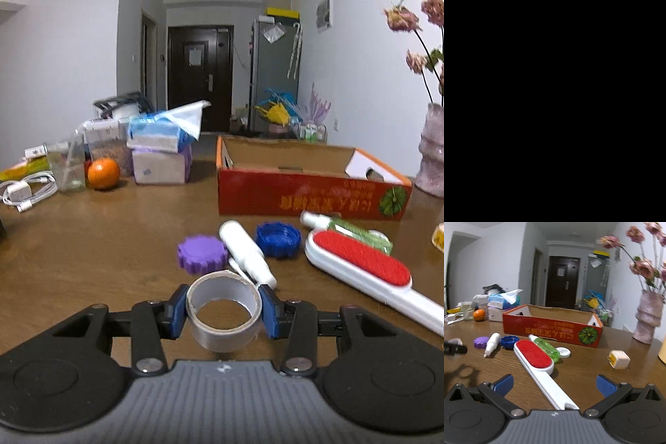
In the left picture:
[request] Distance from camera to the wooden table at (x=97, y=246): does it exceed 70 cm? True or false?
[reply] False
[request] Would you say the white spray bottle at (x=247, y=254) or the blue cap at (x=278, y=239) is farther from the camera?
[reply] The blue cap
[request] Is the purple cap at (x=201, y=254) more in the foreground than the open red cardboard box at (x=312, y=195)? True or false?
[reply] True
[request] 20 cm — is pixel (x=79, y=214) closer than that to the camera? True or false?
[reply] False
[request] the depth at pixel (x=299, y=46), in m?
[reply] 2.375 m
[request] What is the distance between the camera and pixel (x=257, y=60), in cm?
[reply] 252.5 cm
